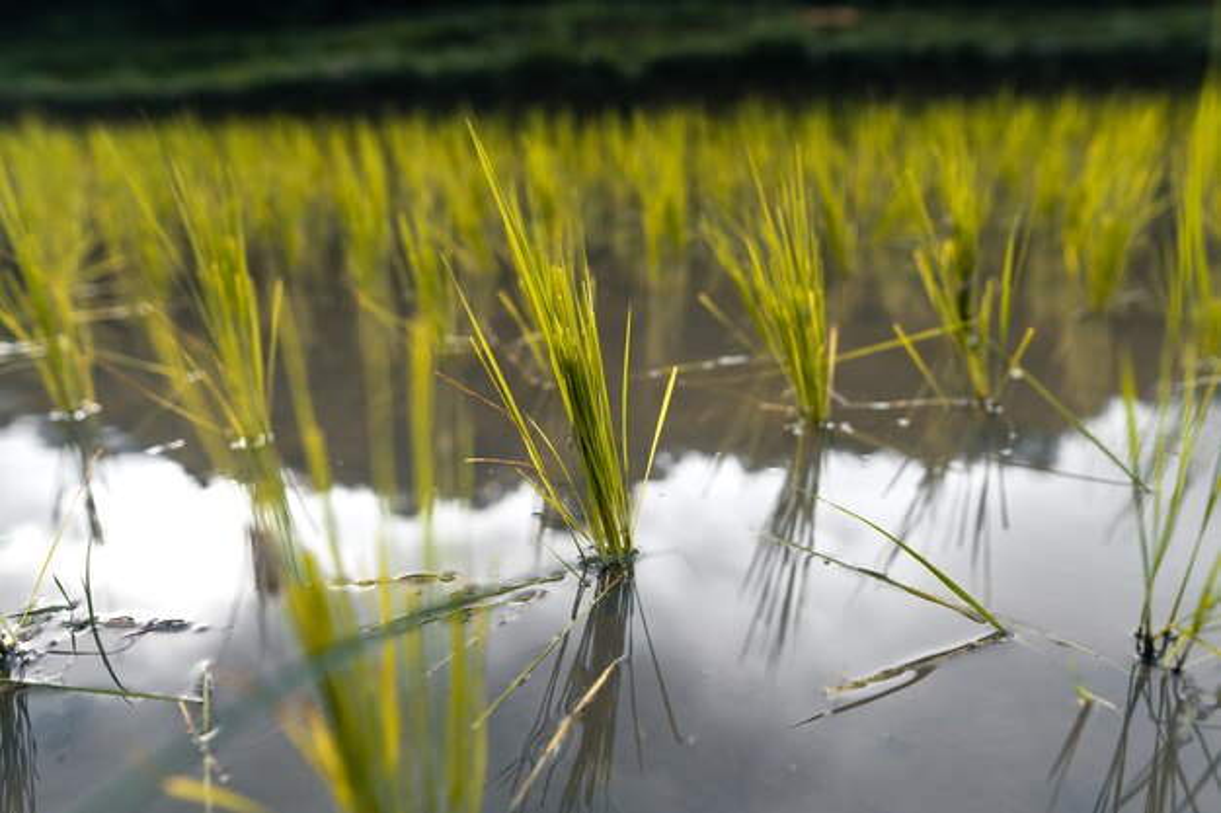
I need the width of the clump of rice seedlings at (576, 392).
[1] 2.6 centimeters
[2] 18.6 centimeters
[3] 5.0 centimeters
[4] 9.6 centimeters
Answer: 4
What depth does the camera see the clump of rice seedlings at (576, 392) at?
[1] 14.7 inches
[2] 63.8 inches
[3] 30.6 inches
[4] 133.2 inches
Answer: 3
